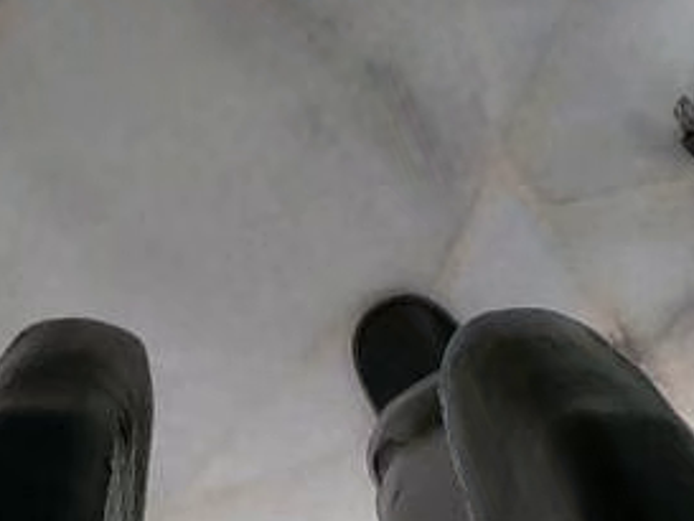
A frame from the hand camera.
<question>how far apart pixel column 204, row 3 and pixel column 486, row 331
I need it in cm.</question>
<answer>Somewhere around 52.6 centimeters.</answer>
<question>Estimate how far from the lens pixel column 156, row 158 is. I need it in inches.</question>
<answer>About 24.0 inches from the camera.</answer>
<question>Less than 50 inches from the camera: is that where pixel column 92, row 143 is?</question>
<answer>yes</answer>
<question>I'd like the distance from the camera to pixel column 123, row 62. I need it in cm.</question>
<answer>Maybe 60.3 centimeters.</answer>
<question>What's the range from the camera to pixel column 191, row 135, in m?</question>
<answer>I'd say 0.609 meters.</answer>
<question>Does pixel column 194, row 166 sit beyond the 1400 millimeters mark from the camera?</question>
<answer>no</answer>
